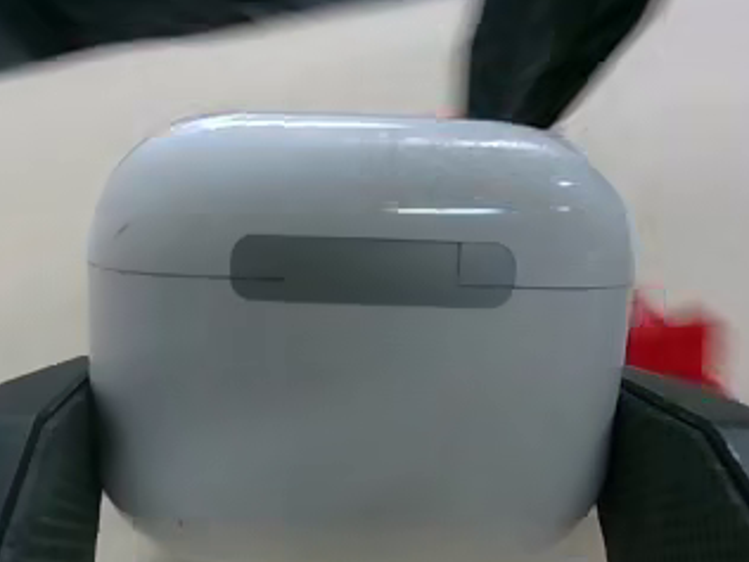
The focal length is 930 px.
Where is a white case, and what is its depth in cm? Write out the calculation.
Pixel: (361, 316)
Edges: (91, 342), (624, 342)
Span in pixels = 624 - 91 = 533 px
True span ≈ 5.2 cm
Distance from the camera = focal length × true span / span in pixels = 930 × 5.2 / 533 = 9.1 cm
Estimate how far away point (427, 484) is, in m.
0.09
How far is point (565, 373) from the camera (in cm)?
8.7
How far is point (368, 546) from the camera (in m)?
0.09
